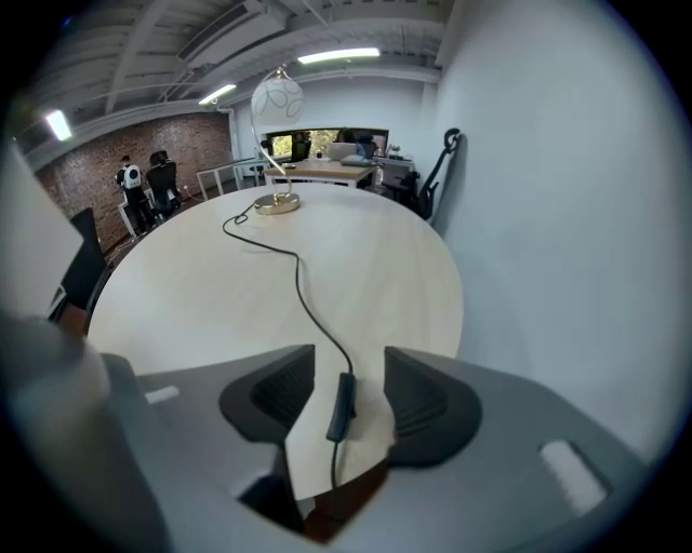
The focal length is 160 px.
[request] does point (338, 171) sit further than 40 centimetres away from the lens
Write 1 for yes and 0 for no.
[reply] 1
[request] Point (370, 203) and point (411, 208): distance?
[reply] 95.6 centimetres.
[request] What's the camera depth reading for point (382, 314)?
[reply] 21.1 centimetres.
